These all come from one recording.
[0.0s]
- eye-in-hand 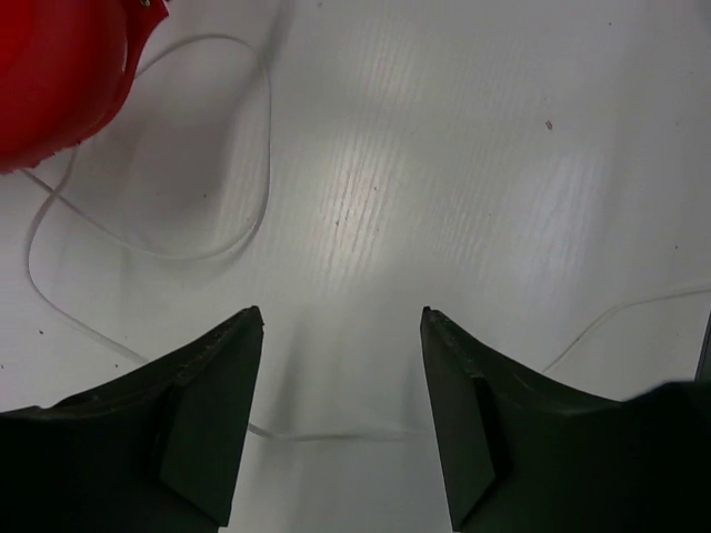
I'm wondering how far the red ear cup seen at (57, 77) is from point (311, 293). Best guess: 13.8 centimeters.
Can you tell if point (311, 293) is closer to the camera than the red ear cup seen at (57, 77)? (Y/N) N
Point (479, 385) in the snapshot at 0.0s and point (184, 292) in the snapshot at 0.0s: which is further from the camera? Point (184, 292) in the snapshot at 0.0s sits farther back.
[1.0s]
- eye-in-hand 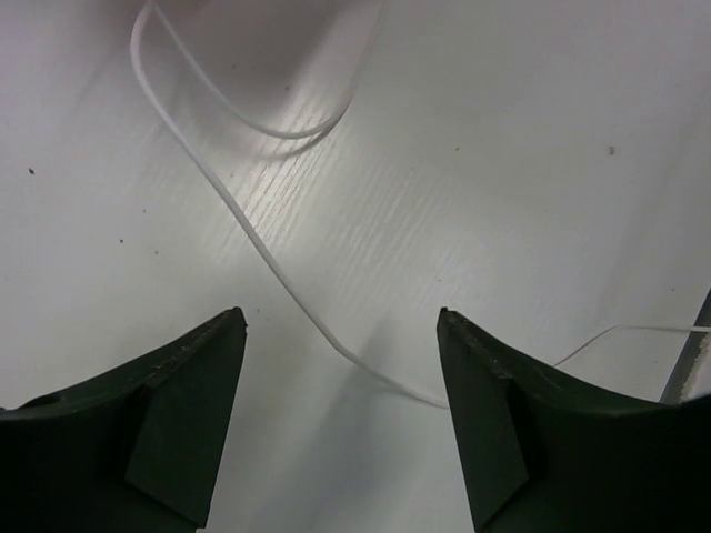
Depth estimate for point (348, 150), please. Depth: 21.0 centimeters.
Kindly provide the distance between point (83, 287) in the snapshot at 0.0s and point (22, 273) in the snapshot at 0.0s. About 3.4 centimeters apart.
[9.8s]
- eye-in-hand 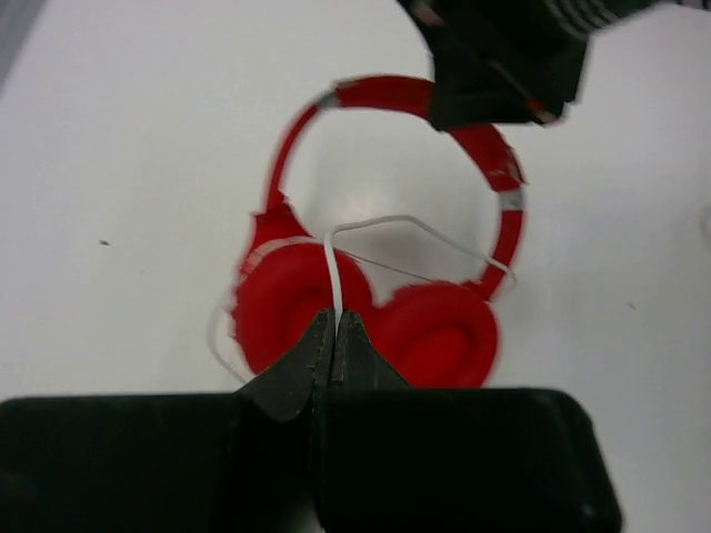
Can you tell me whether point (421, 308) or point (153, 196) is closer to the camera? Pretty sure it's point (421, 308).
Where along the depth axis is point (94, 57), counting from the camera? I'd estimate 40.6 centimeters.
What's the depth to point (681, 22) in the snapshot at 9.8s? About 45.7 centimeters from the camera.
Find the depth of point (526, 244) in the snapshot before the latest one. Looks like 23.3 centimeters.
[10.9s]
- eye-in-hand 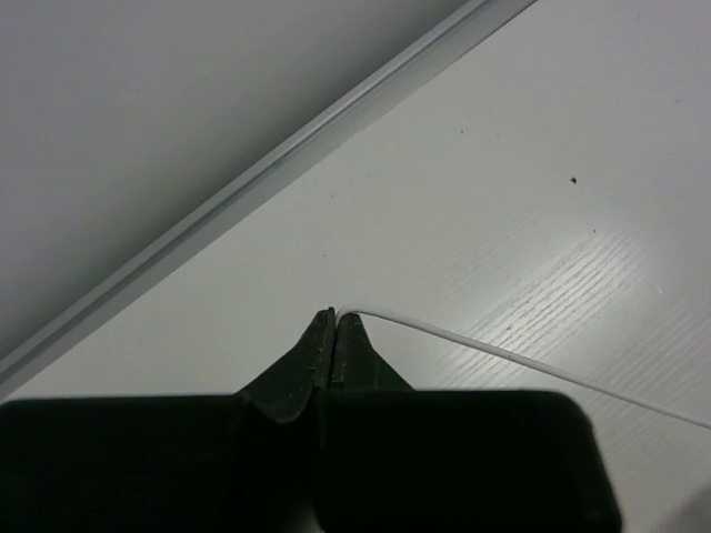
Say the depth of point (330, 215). 33.7 centimeters from the camera.
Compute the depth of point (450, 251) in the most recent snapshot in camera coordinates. 32.2 centimeters or so.
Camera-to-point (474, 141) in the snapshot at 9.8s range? That's 27.3 centimeters.
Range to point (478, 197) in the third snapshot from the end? Roughly 22.6 centimeters from the viewpoint.
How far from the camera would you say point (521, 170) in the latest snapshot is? About 32.8 centimeters.
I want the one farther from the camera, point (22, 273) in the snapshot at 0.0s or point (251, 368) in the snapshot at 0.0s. Point (22, 273) in the snapshot at 0.0s, by depth.
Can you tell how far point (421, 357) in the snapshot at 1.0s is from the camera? 21.8 centimeters or so.
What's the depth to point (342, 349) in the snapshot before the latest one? Estimated at 10.5 centimeters.
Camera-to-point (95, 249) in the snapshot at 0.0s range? Roughly 23.1 centimeters.
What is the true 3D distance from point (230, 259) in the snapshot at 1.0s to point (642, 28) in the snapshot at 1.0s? 26.7 centimeters
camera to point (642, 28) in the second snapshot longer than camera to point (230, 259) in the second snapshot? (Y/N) Y
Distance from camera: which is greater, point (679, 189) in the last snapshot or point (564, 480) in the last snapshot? My answer is point (679, 189) in the last snapshot.
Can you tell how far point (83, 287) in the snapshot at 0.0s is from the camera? Close to 23.1 centimeters.
